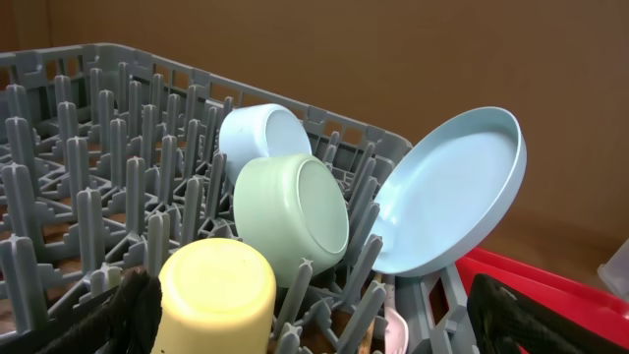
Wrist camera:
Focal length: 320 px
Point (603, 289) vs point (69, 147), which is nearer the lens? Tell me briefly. Looks like point (69, 147).
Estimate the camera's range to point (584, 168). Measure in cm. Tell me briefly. About 59.5 cm.
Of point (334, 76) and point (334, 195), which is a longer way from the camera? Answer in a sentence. Point (334, 76) is farther.
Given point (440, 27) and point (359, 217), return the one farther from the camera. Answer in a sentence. I think point (440, 27).
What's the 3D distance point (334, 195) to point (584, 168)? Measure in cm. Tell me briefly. Straight line: 57.9 cm.
